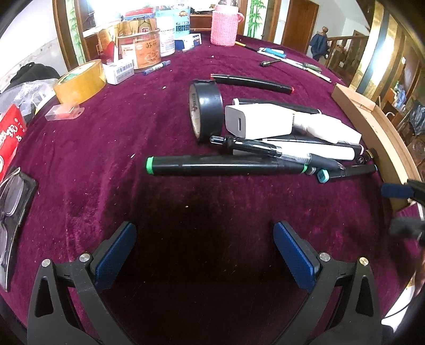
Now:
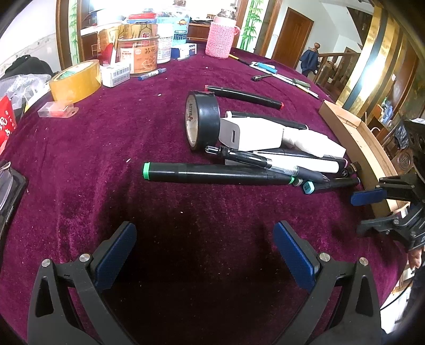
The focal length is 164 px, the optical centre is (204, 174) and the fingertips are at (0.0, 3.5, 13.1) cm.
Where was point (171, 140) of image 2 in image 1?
[176, 133]
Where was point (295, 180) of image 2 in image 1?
[308, 168]
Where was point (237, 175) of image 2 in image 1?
[245, 165]
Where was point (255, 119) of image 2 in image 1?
[263, 105]
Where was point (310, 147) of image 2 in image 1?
[323, 133]
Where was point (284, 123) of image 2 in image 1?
[295, 108]
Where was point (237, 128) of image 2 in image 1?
[243, 115]
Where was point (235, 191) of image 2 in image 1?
[243, 182]
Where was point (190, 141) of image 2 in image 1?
[196, 132]
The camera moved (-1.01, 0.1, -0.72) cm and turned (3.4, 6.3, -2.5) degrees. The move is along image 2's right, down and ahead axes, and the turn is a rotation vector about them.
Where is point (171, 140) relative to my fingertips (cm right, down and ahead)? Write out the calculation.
In image 1: (176, 133)
Lens distortion: small
Without the rotation = (176, 133) rotated by (-3.4, -6.3, 2.5) degrees = (159, 141)
Disparity in x = 159 − 171 = -12 px
Pixels from centre = 159 − 204 = -45 px
Depth = (focal length × move right − pixels from centre × move ahead) / disparity = (164 × (-1.01) − (-45) × (-0.72)) / (-12) = (-165.64 − 32.4) / (-12) = -198.04 / (-12) = 16.5 cm
Right of the camera = (x − centre x) × depth / focal length = (171 − 204) × 16.5 / 164 = -3.3 cm
Down from the camera = (y − centre y) × depth / focal length = (140 − 174) × 16.5 / 164 = -3.4 cm
From the fingertips = (right, down, depth) − fingertips = (-3.3, -3.4, 16.5) − (0.0, 3.5, 13.1) = (-3.3, -6.9, 3.4) cm
Between the fingers? no
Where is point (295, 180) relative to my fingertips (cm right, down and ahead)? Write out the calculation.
In image 1: (308, 168)
Lens distortion: too large to triangulate
Depth by eye ≈ 15.4 cm
Right of the camera ≈ 9.7 cm
Down from the camera ≈ 0.6 cm
From the fingertips = (right, down, depth) − fingertips = (9.7, 0.6, 15.4) − (0.0, 3.5, 13.1) = (9.7, -2.9, 2.3) cm
Between the fingers? no
